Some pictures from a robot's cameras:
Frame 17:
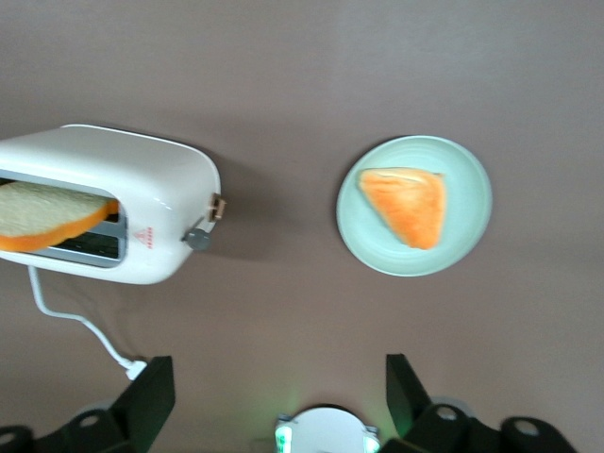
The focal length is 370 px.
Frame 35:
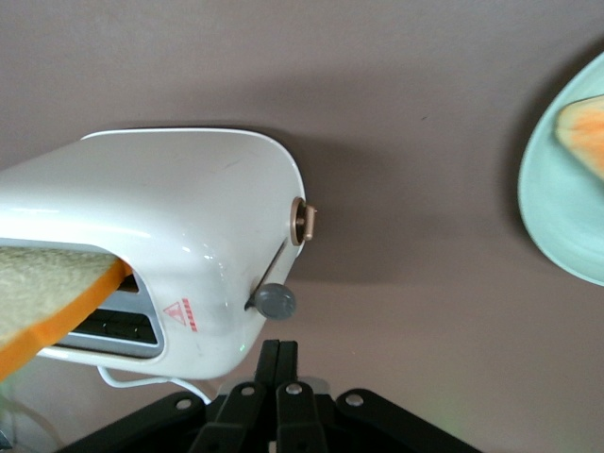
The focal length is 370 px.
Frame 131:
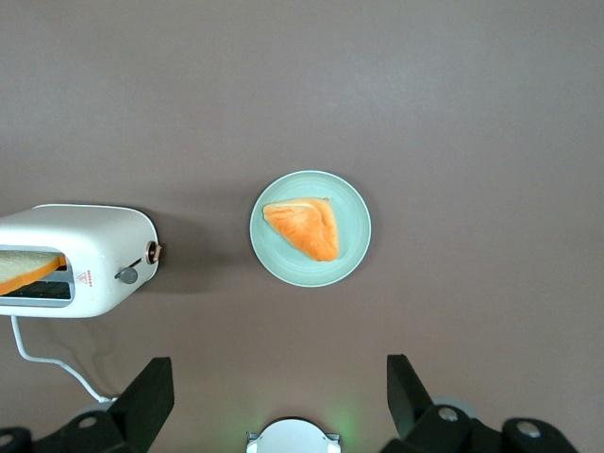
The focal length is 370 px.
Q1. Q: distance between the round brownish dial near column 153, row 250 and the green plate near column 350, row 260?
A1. Roughly 0.329 m in a straight line.

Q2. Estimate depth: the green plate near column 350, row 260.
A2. About 0.618 m.

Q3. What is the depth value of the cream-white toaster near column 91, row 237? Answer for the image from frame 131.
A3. About 0.485 m from the camera.

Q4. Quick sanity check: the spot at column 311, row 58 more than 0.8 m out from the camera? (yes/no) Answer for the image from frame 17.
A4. no

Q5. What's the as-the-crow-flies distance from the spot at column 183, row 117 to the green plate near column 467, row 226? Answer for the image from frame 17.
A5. Roughly 0.410 m.

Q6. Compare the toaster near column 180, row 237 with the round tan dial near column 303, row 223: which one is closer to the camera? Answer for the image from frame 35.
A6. The nearer one is the toaster.

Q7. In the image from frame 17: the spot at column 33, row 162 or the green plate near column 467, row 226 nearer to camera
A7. The closer one is the spot at column 33, row 162.

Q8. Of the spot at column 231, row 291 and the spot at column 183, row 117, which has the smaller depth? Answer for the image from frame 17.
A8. the spot at column 183, row 117

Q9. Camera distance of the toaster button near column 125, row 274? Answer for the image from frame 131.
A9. Roughly 0.500 m.

